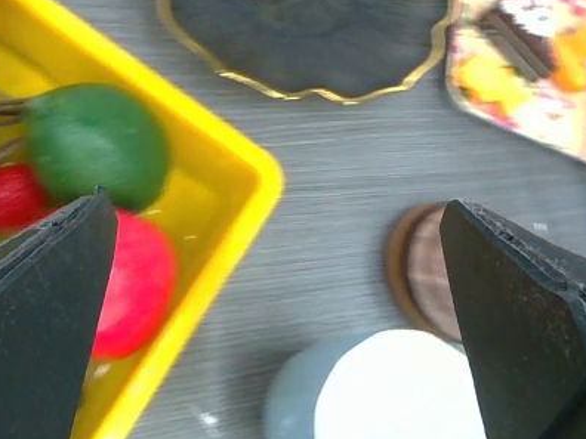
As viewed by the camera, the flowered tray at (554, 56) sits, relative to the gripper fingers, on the right.
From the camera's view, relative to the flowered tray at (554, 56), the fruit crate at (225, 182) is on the left.
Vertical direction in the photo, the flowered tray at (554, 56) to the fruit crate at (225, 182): down.
